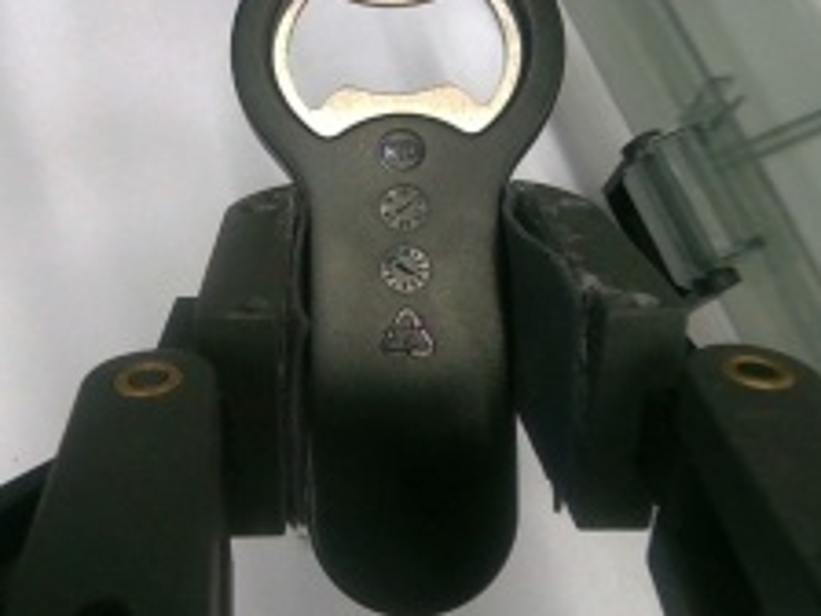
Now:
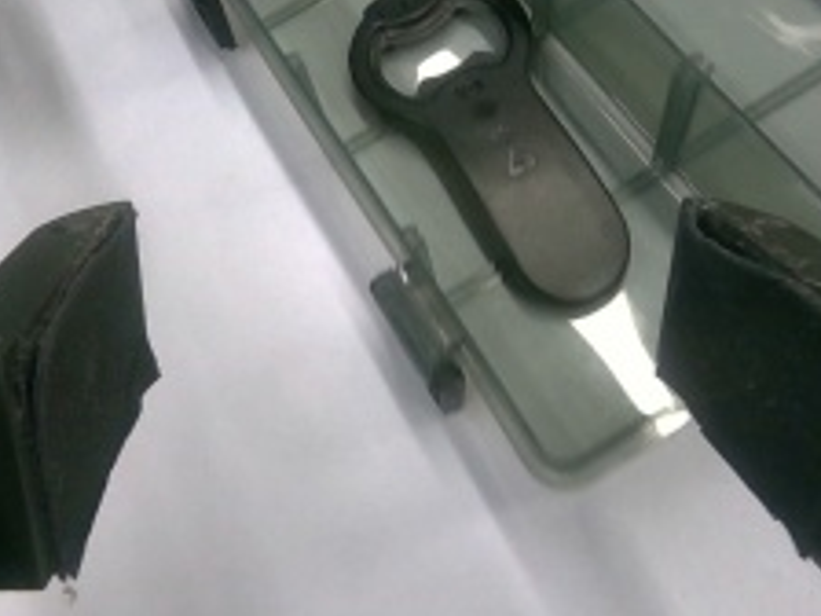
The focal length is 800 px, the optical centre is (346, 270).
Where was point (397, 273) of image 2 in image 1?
[682, 137]
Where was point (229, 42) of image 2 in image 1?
out of view
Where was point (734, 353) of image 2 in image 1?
on the gripper
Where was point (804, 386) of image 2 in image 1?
on the gripper
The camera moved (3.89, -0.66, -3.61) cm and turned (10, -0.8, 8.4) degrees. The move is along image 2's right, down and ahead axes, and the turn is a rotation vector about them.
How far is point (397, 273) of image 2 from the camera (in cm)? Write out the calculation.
In image 1: (682, 137)
Lens distortion: small
With the camera's turn undone = (682, 137) rotated by (-10, 0.8, -8.4) degrees = (676, 229)
Shift in x = 676 - 397 = 279 px
Pixels from centre = 676 - 346 = 330 px
Depth = (focal length * move right - pixels from centre * move ahead) / shift = (800 * 3.89 - 330 * (-3.61)) / 279 = (3112 - (-1191.3)) / 279 = 4303.3 / 279 = 15.4 cm
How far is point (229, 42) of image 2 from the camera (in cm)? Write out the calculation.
In image 1: out of view, so can't triangulate
Estimated depth ≈ 21.8 cm
